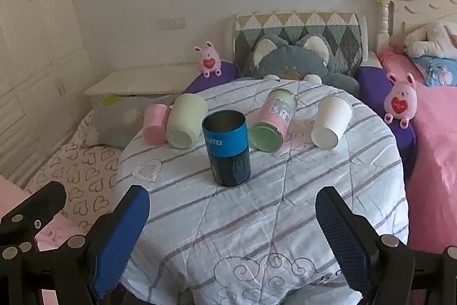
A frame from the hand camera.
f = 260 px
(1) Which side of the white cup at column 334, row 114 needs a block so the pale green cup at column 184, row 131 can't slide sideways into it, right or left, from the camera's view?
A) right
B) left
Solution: B)
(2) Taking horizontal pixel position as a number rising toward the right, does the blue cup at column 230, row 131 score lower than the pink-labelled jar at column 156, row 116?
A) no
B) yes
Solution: A)
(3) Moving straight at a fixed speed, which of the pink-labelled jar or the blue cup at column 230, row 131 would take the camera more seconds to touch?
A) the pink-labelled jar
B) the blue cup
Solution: A)
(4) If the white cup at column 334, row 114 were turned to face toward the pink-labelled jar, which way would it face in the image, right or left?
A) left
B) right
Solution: A)
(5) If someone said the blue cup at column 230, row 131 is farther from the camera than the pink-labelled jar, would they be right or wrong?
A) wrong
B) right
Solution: A)
